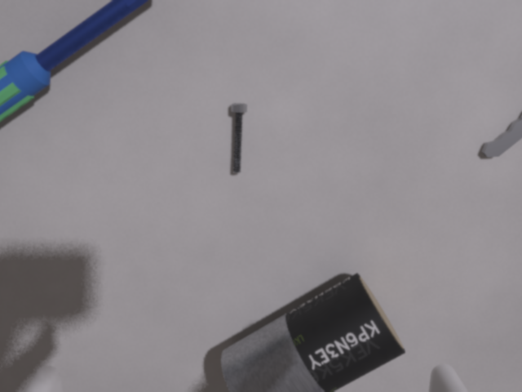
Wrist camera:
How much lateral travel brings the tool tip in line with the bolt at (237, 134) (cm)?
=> 0.3 centimetres left.
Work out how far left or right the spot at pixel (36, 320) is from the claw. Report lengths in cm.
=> 8.6 centimetres left.
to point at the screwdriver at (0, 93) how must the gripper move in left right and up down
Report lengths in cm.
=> 8.2 centimetres left / 5.2 centimetres up.
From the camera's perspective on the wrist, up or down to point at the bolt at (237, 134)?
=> Up.
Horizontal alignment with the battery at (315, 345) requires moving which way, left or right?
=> Right.
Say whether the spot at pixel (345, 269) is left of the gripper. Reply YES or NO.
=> NO.
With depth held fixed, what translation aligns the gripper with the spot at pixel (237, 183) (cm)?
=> 0.3 centimetres left / 1.8 centimetres up.
